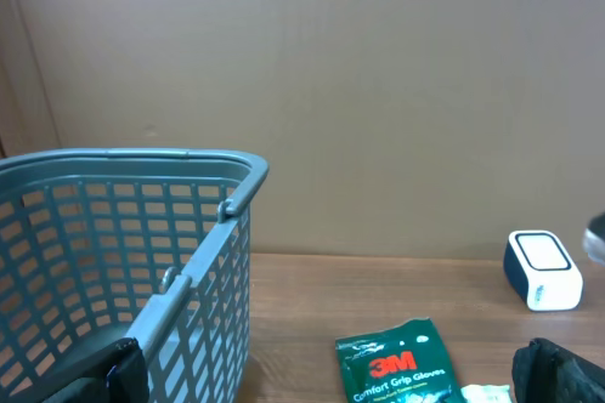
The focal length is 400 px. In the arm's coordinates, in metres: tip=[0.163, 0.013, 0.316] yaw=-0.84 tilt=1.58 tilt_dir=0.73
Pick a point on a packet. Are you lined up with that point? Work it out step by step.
Packet: pixel (403, 395)
Where the gripper would land, going straight down: below the picture
Gap right in the picture: about 0.079 m
Gap up in the picture: about 0.245 m
Picture right, in the arm's axes = (cos(yaw), sin(yaw)) = (cos(-0.84), sin(-0.84)) = (0.667, -0.745)
Picture up, in the arm's axes = (-sin(yaw), cos(yaw)) = (0.745, 0.667)
Move = gap right * picture right + gap up * picture up = 0.079 * (0.667, -0.745) + 0.245 * (0.745, 0.667) = (0.235, 0.105) m
New position = tip + move = (0.163, 0.013) + (0.235, 0.105) = (0.398, 0.118) m
Length of the move = sqrt(0.235^2 + 0.105^2) = 0.257 m
Lined up (within 0.02 m)? 0.257 >= 0.02, so no
